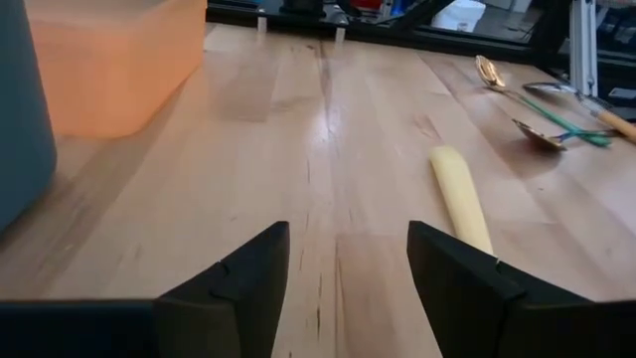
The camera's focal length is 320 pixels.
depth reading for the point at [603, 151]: 277mm.
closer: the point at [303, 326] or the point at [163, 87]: The point at [303, 326].
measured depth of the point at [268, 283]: 78mm.
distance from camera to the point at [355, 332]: 121mm.
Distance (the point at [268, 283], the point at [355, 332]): 60mm.
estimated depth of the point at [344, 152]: 220mm.
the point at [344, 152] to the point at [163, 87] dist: 139mm.
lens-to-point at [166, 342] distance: 38mm.
